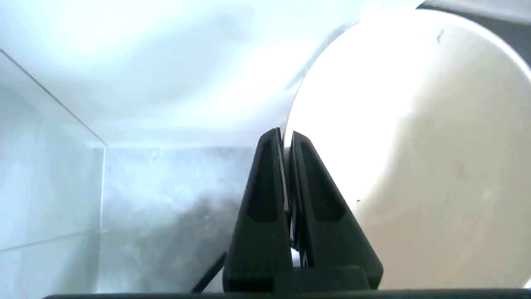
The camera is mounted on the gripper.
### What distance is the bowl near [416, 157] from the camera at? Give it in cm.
Relative to the camera, the bowl near [416, 157] sits at a depth of 15.8 centimeters.

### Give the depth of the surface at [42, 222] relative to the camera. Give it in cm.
From where the picture was taken, the surface at [42, 222] is about 42.0 centimeters away.

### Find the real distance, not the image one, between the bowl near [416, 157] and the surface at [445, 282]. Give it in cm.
A string stretched from the bowl near [416, 157] to the surface at [445, 282] would measure 6.7 centimeters.

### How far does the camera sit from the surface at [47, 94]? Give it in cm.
The estimated depth of the surface at [47, 94] from the camera is 31.3 centimeters.

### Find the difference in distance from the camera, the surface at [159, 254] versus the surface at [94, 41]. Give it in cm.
The camera's distance to the surface at [159, 254] is greater than its distance to the surface at [94, 41] by 50.7 centimeters.

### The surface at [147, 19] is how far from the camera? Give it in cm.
The surface at [147, 19] has a depth from the camera of 20.3 centimeters.

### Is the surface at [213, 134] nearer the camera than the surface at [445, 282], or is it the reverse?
Comparing the surface at [213, 134] with the surface at [445, 282], the nearer to the camera is the surface at [445, 282].

